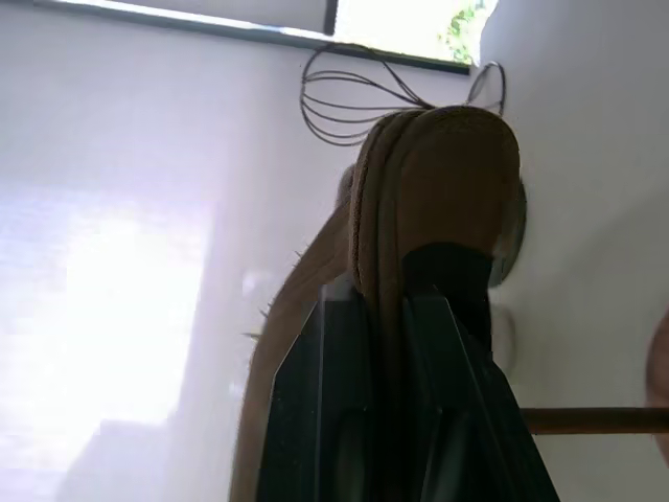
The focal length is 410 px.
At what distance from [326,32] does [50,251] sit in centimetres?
70.2

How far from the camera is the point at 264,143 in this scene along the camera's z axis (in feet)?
2.627

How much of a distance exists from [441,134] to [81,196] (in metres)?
0.859

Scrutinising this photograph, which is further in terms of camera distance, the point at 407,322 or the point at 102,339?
the point at 102,339

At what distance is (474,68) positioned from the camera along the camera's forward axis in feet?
2.180

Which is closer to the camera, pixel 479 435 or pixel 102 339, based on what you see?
pixel 479 435

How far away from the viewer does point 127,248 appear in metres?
0.766

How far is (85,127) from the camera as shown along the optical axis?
80.5 cm

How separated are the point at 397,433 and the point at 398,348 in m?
0.014

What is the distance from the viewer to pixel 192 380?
2.392ft

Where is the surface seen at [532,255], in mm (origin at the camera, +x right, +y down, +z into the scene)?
(198, 2, 413)

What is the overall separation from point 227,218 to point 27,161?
0.405 meters

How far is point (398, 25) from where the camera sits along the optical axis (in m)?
0.886

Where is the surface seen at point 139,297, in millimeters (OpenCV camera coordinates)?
(-358, 81, 749)

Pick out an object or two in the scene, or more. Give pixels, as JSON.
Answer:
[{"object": "folded brim", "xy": [438, 178]}]

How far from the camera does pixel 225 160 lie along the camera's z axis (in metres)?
0.794

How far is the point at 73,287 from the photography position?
74.7 cm
